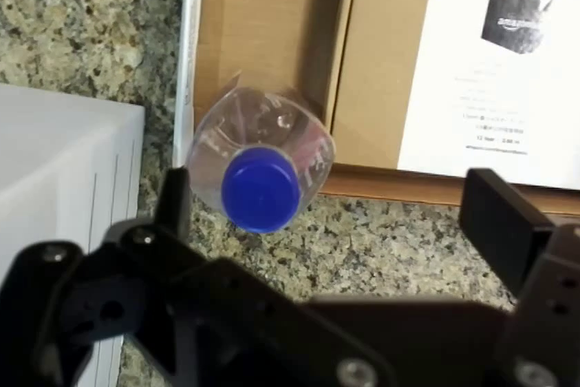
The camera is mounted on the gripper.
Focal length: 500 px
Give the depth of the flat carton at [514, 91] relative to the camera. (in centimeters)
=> 33.1 cm
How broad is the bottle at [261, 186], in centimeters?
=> 6.2 cm
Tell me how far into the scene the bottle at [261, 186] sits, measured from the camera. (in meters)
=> 0.189 m
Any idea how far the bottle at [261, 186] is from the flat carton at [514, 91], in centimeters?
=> 22.9 cm
